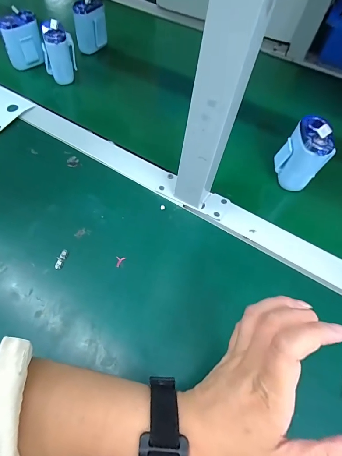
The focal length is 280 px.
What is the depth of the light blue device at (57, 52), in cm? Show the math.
Edges: (54, 19), (63, 85)
Physical span ~ 11.9 cm
Apparent span = sqrt((63 - 54)**2 + (85 - 19)**2) = 67 px
Depth = focal length * physical span / apparent span = 280 * 11.9 / 67 = 49.7 cm
